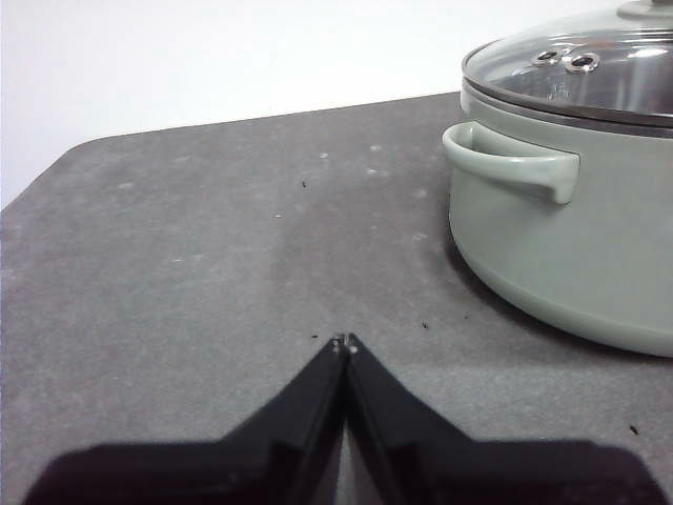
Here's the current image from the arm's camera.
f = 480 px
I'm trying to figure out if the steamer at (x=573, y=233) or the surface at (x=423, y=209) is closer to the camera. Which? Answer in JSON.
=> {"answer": "steamer at (x=573, y=233)"}
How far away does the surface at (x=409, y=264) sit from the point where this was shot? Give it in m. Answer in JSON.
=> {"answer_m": 0.373}
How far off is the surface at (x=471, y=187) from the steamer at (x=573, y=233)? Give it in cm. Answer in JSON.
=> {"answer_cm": 7.0}
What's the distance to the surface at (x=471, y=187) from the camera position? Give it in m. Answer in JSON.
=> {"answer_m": 0.290}
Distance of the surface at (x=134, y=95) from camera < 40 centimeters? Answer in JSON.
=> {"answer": false}
